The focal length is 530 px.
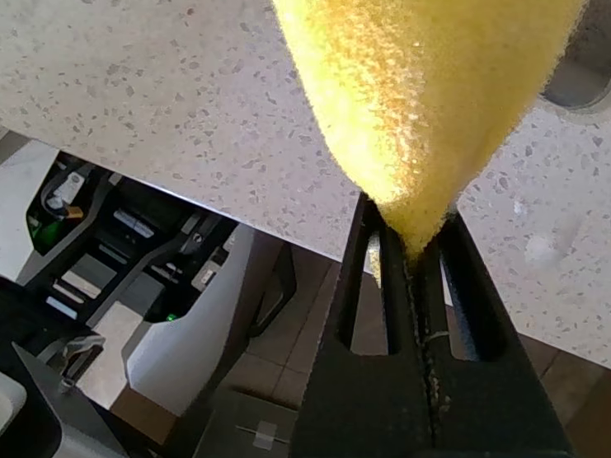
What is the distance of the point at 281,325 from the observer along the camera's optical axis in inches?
46.31

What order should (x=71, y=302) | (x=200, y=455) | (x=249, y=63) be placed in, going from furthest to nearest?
1. (x=200, y=455)
2. (x=71, y=302)
3. (x=249, y=63)

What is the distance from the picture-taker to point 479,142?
9.2 centimetres

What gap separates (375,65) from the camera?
8.7 centimetres

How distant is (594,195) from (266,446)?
3.619 feet

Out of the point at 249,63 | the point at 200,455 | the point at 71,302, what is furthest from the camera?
the point at 200,455

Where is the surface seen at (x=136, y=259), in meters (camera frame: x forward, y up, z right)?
(0.931, -0.052, -0.283)

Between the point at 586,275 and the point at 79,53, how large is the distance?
0.242m

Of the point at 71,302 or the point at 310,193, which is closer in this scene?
the point at 310,193

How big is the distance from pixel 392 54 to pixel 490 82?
0.057 ft

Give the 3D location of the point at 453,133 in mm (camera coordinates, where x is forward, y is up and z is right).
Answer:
(90, 17, 26)

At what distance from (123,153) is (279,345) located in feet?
3.266

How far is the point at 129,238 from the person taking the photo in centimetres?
95.4

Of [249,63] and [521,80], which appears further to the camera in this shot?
[249,63]

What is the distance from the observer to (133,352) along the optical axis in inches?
43.22

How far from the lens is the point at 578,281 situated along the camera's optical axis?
0.766 feet

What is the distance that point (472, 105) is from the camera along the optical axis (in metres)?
0.088

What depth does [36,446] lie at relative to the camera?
0.328 m

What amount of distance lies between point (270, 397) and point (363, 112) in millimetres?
1239

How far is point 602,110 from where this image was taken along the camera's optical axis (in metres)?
0.205

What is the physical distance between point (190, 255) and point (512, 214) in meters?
0.883

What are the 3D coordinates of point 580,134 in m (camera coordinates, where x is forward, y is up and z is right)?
(0.210, 0.039, 0.114)

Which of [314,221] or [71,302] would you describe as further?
[71,302]
